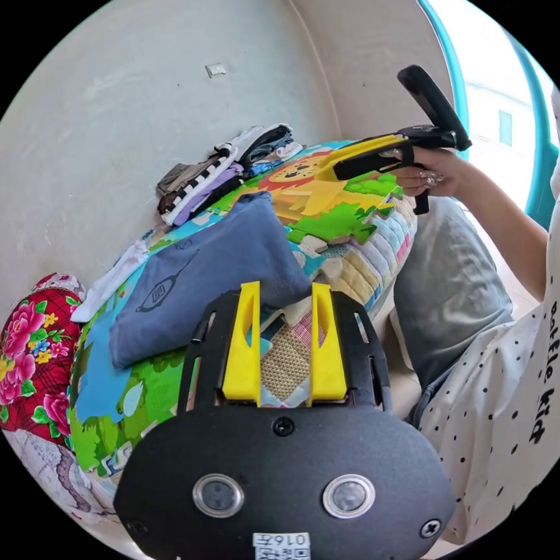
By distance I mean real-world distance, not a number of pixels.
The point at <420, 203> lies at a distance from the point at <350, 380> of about 0.266m.
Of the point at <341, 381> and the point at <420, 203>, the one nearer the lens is the point at <341, 381>.
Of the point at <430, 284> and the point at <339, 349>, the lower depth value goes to the point at <339, 349>.
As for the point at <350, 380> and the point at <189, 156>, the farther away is the point at <189, 156>.
